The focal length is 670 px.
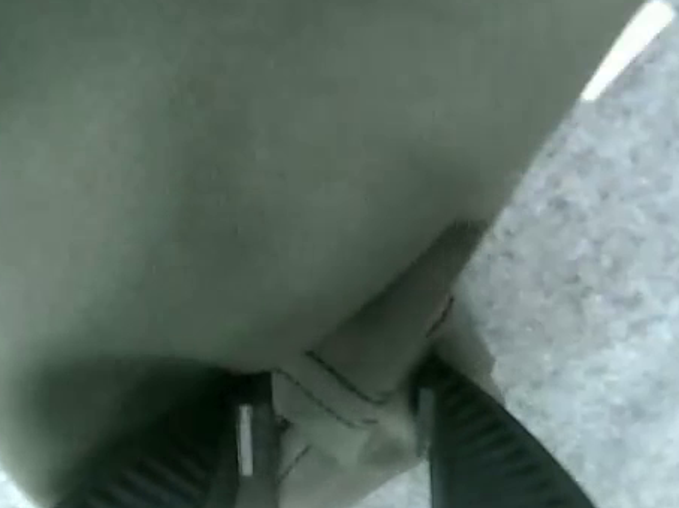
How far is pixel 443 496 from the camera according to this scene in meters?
0.093

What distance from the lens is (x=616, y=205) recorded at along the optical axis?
122 mm

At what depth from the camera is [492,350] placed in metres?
0.133

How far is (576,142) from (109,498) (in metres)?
0.092

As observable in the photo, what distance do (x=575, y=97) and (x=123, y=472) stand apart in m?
0.090

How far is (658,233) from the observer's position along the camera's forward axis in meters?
0.125

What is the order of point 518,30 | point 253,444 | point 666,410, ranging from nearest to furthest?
point 518,30 → point 253,444 → point 666,410

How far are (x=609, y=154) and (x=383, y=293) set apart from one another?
4.5 centimetres

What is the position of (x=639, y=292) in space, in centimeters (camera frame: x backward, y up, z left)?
(-13.0, -0.7, -5.6)

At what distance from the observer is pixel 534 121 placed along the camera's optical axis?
10.8 centimetres

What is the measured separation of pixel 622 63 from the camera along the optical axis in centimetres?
11.0

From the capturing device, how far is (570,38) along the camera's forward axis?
0.102 meters

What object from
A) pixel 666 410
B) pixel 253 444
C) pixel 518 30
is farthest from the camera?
pixel 666 410

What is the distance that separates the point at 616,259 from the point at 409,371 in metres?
0.043

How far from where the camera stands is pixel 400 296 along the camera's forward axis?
119 millimetres

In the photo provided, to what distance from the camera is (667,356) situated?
137 mm

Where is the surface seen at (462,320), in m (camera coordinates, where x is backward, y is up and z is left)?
(-0.125, -0.012, -0.023)

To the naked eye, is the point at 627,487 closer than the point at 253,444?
No

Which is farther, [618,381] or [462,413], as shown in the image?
[618,381]

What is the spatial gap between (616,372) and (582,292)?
0.070 ft

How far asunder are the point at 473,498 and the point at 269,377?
46 millimetres

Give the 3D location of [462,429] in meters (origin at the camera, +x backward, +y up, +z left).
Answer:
(-0.107, -0.028, -0.020)

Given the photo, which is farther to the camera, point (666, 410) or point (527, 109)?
point (666, 410)
